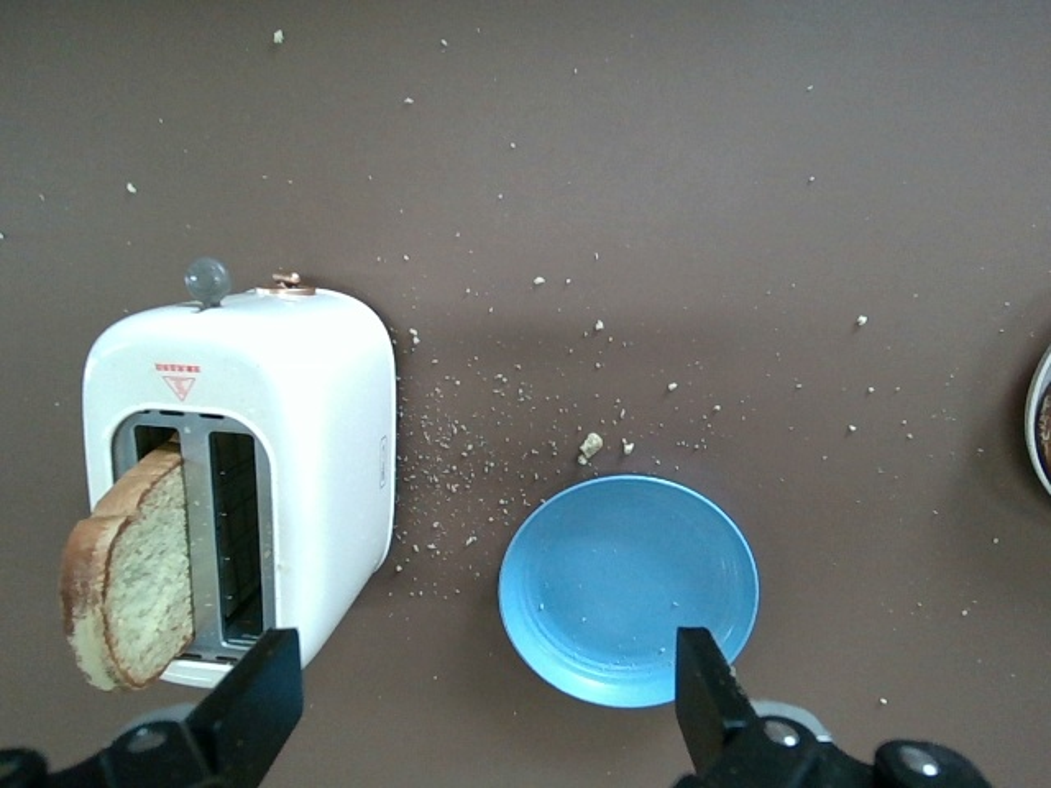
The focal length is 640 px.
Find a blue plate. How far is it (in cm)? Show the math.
Location: (626, 558)
Opposite edges: (523, 656), (731, 521)
Size in pixels = √((731 − 523)² + (656 − 521)²) = 248 px
Physical size ≈ 19.6 cm
Depth = focal length × physical size / size in pixels = 640 × 19.6 / 248 = 50.6 cm
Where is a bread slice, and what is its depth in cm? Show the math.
Location: (125, 558)
Opposite edges: (119, 479), (132, 686)
Size in pixels = √((132 − 119)² + (686 − 479)²) = 207 px
Physical size ≈ 10.0 cm
Depth = focal length × physical size / size in pixels = 640 × 10.0 / 207 = 30.9 cm
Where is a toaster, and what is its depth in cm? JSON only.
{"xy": [268, 378], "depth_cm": 32.1}
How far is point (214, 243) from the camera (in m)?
0.468
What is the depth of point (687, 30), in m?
0.415
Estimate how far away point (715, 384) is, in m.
0.468
